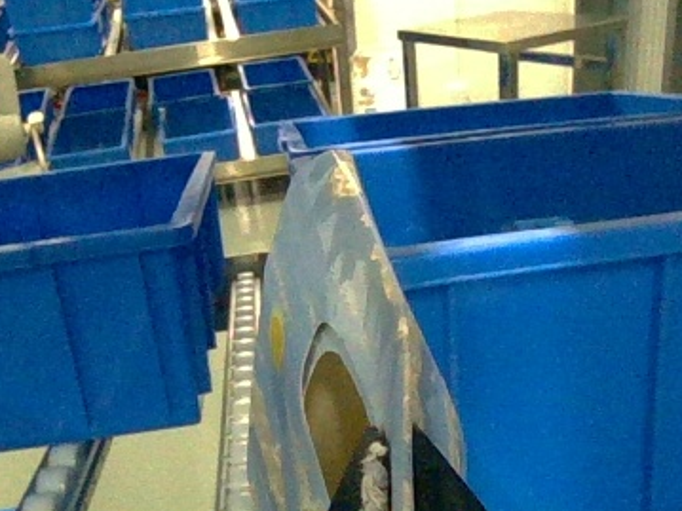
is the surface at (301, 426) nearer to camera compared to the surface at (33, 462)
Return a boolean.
True

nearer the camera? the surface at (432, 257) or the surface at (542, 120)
The surface at (432, 257)

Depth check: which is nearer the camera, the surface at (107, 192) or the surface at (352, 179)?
The surface at (352, 179)

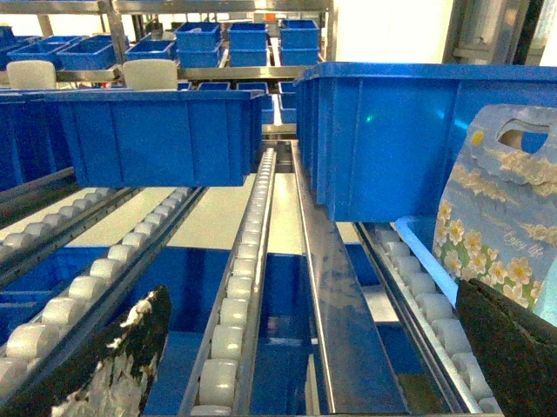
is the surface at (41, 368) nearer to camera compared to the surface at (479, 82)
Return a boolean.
True

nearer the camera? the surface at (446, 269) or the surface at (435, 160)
The surface at (446, 269)

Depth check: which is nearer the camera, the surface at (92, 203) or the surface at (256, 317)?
The surface at (256, 317)

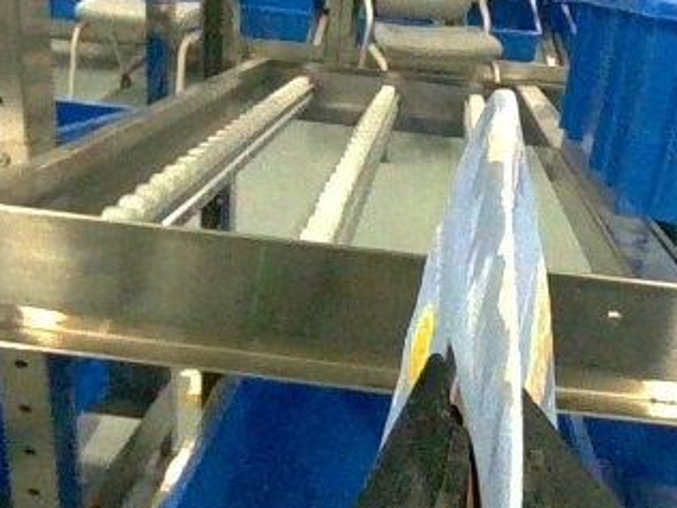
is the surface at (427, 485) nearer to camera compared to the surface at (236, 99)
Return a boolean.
True

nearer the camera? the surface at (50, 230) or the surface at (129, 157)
The surface at (50, 230)

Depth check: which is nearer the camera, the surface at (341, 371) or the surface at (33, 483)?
The surface at (341, 371)

